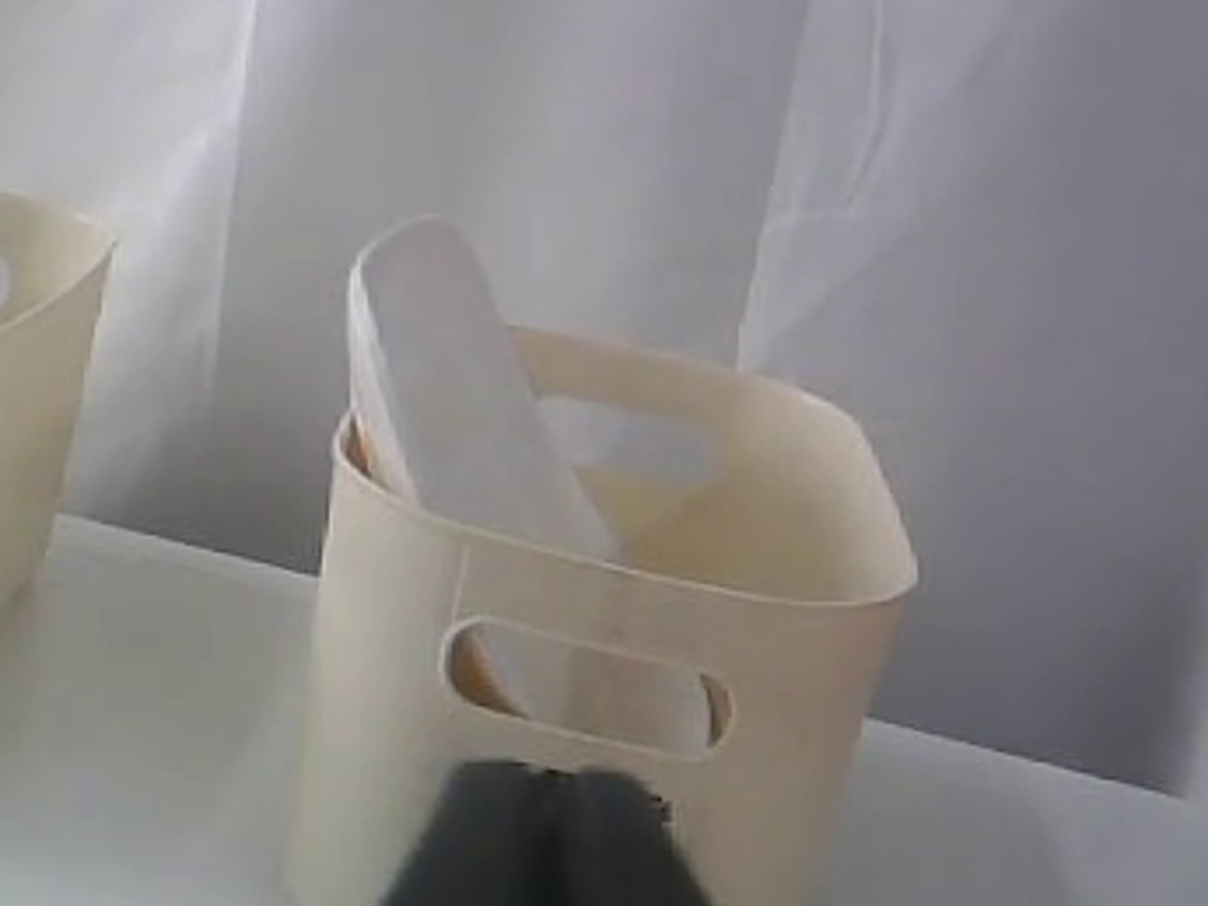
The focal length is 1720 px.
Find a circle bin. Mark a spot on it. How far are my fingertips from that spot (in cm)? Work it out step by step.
Where the fingertips would meet: at (566, 904), depth ≈ 12.0 cm
Circle bin: at (796, 529), depth ≈ 67.1 cm
Ahead = object depth − fingertip depth = 67.1 − 12.0 = 55.1 cm
Right of the fingertips ≈ 9.7 cm
Down from the fingertips ≈ 0.9 cm
Distance = √(ahead² + right² + down²) = √(55.1² + 9.7² + 0.9²) = 56.0 cm
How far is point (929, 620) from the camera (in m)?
0.815
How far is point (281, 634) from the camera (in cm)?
74.0
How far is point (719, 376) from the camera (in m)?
0.697
